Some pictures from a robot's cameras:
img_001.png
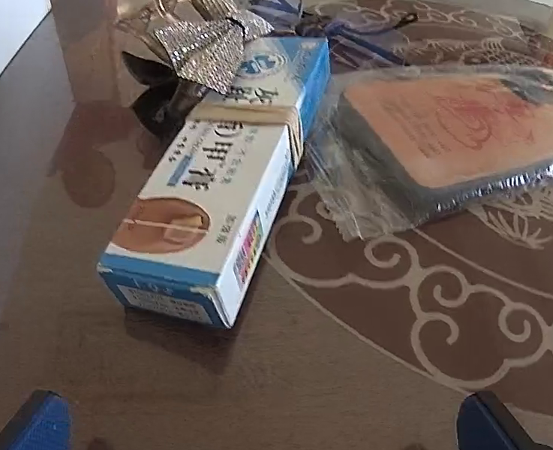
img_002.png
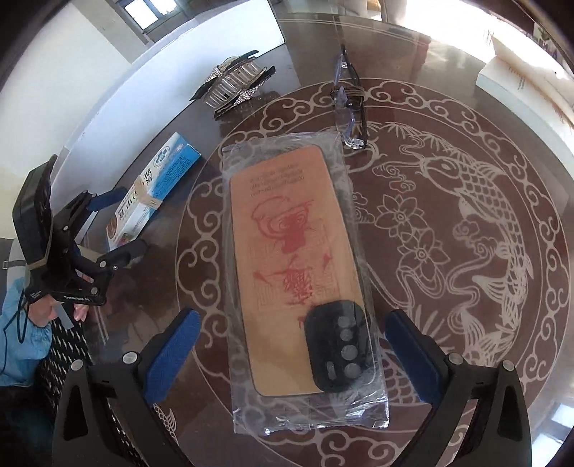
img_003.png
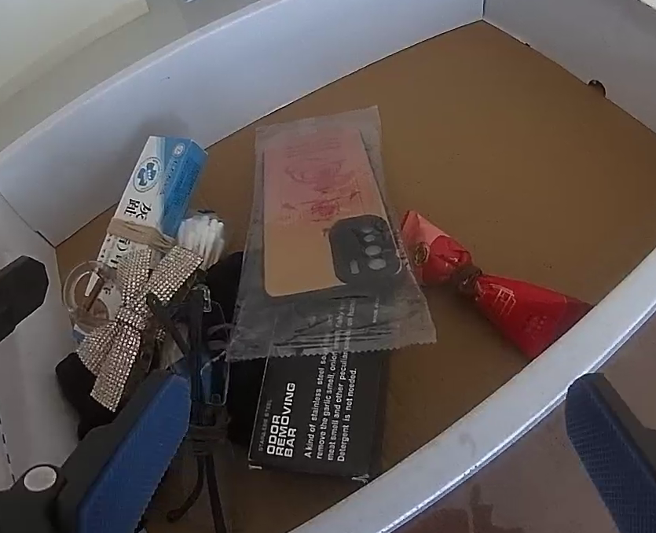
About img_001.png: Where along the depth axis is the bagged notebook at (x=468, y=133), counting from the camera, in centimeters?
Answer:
~19.8cm
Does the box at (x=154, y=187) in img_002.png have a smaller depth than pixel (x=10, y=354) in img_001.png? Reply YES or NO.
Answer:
NO
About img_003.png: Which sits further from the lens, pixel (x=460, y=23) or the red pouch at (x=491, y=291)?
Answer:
pixel (x=460, y=23)
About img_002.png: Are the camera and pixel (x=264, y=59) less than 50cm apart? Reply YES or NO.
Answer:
YES
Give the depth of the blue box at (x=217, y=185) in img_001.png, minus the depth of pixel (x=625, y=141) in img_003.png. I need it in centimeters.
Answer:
-16.3cm
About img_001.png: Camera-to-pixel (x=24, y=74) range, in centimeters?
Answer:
~24.5cm
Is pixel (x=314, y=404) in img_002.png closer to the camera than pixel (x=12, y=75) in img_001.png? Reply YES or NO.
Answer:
YES
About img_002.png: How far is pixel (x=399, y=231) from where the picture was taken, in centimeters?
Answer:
~12.4cm
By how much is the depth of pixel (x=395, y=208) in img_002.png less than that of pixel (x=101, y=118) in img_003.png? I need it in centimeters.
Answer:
17.6cm
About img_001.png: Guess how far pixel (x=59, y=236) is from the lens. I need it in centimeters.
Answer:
~16.6cm
